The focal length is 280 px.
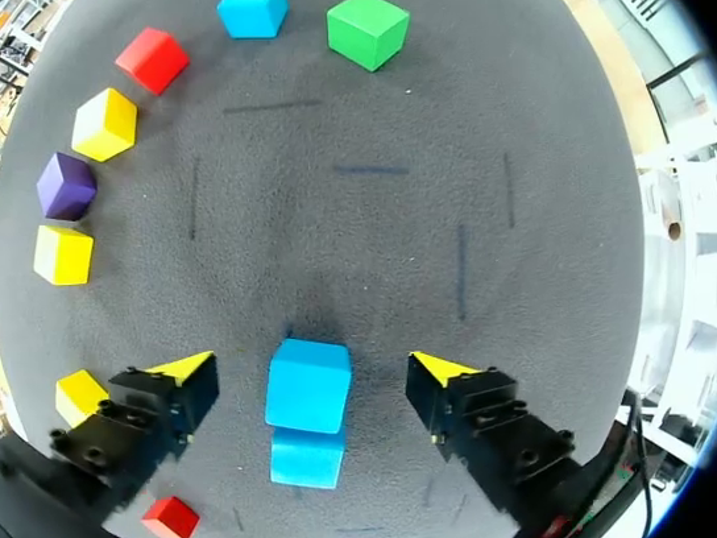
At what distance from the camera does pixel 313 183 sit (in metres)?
0.121

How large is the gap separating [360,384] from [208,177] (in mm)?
125

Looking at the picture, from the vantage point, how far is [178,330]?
11.8cm

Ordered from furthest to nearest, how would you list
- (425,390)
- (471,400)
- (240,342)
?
(240,342), (425,390), (471,400)

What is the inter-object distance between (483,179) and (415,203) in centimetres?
4.0

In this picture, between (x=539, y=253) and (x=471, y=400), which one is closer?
(x=471, y=400)

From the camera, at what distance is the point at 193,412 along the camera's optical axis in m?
0.073

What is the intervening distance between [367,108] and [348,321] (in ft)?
0.335

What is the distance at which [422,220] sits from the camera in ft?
0.411

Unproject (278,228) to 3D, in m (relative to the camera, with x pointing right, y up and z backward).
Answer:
(-0.035, 0.018, -0.120)

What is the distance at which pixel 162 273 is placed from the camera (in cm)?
11.6

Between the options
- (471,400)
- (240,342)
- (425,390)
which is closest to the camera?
(471,400)

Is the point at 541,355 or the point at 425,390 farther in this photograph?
the point at 541,355

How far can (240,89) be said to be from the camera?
4.52 inches

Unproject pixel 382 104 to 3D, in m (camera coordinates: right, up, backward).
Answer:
(0.014, 0.081, -0.121)

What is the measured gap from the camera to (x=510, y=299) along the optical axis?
0.429 ft

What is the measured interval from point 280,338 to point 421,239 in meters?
0.079

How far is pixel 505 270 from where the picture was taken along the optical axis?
0.130 meters

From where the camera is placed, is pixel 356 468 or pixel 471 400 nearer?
pixel 471 400

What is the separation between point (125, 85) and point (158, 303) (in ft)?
0.506

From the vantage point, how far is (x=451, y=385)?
0.254ft

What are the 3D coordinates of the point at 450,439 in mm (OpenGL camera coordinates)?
(30, -53, -72)
